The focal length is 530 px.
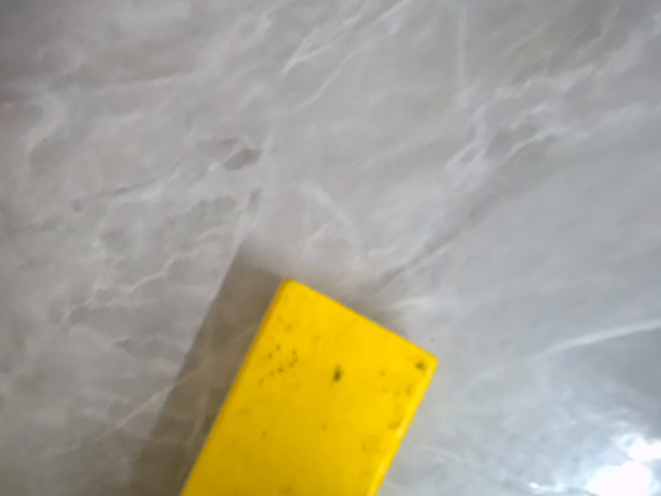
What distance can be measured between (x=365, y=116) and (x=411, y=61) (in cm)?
1.4

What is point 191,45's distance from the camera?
11.1 centimetres

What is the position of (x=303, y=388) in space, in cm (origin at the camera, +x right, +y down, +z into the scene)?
(-0.6, 2.3, 9.5)

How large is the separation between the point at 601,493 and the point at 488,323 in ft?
0.12

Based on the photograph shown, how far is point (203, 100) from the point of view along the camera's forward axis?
111mm

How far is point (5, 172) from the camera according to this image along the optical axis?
104mm

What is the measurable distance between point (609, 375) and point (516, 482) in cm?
2.6

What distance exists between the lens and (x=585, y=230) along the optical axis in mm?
118

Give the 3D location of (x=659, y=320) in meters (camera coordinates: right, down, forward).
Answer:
(0.059, 0.013, 0.119)

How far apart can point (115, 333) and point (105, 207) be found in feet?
0.08

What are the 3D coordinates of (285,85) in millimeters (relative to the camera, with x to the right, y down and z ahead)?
(-10, -31, 113)

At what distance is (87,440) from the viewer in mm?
102

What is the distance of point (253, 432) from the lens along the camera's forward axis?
0.09 m

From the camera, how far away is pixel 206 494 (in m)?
0.09

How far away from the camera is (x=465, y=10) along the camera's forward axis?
0.12 meters

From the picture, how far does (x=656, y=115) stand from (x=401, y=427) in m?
0.08

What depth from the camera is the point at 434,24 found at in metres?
0.12

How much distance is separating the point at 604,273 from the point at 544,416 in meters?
0.03
